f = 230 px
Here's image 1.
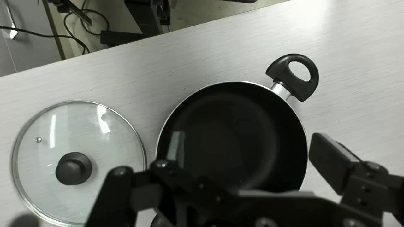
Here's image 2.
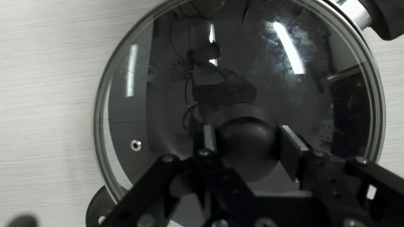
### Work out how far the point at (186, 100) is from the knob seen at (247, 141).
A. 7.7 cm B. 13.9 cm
A

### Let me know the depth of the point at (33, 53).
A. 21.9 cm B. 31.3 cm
B

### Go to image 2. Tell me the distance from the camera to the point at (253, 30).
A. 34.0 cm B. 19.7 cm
B

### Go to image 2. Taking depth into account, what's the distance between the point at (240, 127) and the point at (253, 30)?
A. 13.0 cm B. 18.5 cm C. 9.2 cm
C

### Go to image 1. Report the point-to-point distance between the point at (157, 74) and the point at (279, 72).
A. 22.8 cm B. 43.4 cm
A

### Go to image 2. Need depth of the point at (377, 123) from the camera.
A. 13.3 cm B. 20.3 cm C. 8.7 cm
B

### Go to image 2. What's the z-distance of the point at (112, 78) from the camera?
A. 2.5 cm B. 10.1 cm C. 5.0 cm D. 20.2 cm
D

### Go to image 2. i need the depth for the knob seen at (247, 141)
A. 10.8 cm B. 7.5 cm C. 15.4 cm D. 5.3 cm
C

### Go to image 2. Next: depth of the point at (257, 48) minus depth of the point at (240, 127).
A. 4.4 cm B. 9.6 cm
A

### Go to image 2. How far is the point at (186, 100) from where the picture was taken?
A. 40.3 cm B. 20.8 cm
B

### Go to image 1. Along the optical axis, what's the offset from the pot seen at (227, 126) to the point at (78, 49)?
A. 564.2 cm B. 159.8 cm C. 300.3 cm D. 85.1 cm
D

